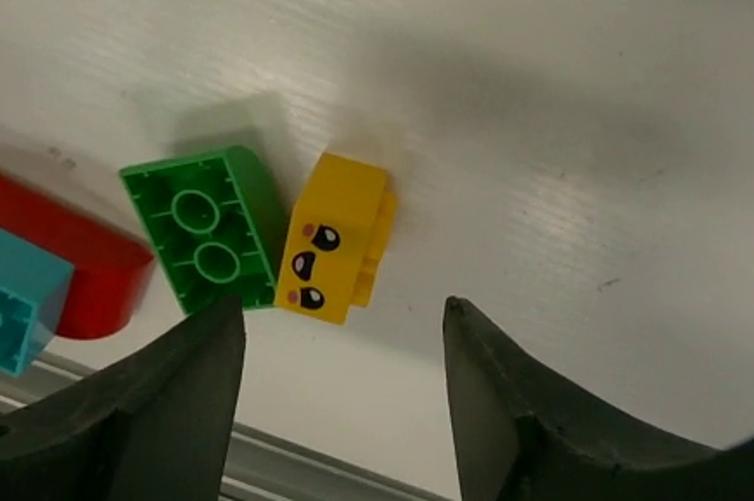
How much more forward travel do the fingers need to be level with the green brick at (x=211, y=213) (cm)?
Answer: 3.8
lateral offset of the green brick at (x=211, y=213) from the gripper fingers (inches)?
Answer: left by 1.4
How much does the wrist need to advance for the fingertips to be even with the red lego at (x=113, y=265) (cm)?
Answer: 3.8
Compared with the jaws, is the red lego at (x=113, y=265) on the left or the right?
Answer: left
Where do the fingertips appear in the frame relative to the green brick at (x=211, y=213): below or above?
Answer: below
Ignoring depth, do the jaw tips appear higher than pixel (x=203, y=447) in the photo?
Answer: yes
